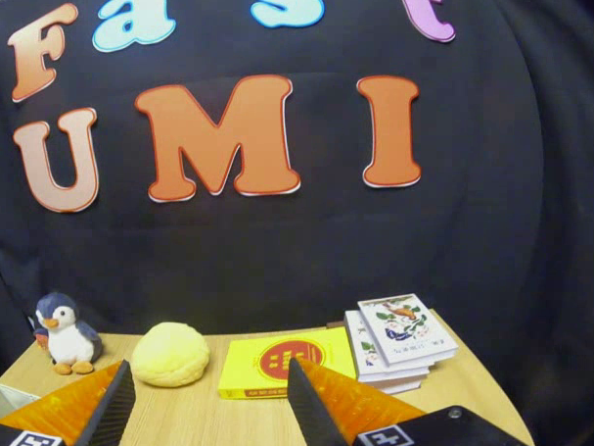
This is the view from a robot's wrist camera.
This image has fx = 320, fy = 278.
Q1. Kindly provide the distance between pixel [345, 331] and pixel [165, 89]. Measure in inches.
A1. About 29.0 inches.

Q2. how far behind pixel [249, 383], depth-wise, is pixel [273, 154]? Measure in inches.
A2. About 7.4 inches.

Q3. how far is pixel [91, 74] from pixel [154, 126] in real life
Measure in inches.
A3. About 10.3 inches.

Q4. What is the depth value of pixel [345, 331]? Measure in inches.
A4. About 25.4 inches.

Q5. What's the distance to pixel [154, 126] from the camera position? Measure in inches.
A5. About 26.3 inches.

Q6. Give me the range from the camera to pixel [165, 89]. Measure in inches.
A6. About 25.2 inches.

